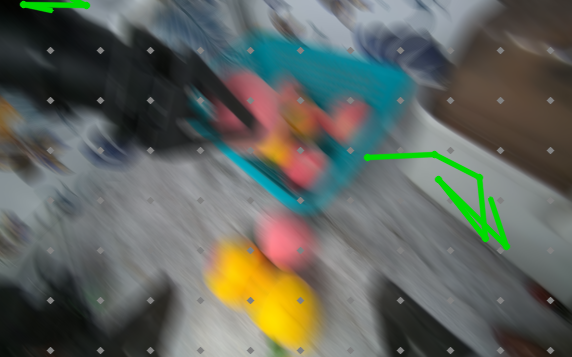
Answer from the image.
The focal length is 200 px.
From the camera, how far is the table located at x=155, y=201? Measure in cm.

Close to 44.4 centimeters.

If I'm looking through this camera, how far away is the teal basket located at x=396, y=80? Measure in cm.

Somewhere near 29.8 centimeters.

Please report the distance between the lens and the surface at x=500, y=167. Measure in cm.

The depth is 18.1 centimeters.

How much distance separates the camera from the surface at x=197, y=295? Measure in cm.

Approximately 32.4 centimeters.

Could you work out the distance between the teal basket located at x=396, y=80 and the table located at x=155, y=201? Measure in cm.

Somewhere around 50.7 centimeters.

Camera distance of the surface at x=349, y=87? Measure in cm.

The depth is 37.3 centimeters.

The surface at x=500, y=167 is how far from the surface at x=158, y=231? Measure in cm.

~50.7 centimeters

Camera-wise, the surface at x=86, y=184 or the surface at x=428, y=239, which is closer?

Pretty sure it's the surface at x=428, y=239.

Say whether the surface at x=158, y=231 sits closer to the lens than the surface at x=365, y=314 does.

no

